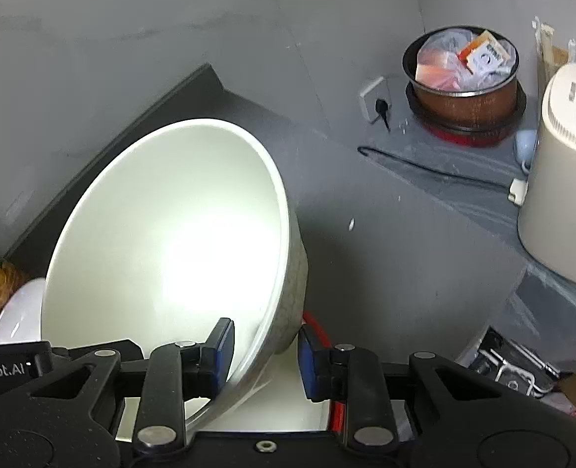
(1) Who's farther from the camera here, the surface at (x=148, y=159) or the surface at (x=480, y=262)?
Solution: the surface at (x=480, y=262)
(2) Who's farther from the camera here, the surface at (x=382, y=353) or the surface at (x=318, y=180)?
Solution: the surface at (x=318, y=180)
(3) Who's farther from the camera here, the surface at (x=394, y=104) or the surface at (x=202, y=8)?
Solution: the surface at (x=394, y=104)
(4) Please report the distance between the lens and the surface at (x=526, y=16).
Solution: 0.533 m
(5) How far apart, point to point, are the surface at (x=526, y=16) and the surface at (x=202, y=8)?
Solution: 0.633 m
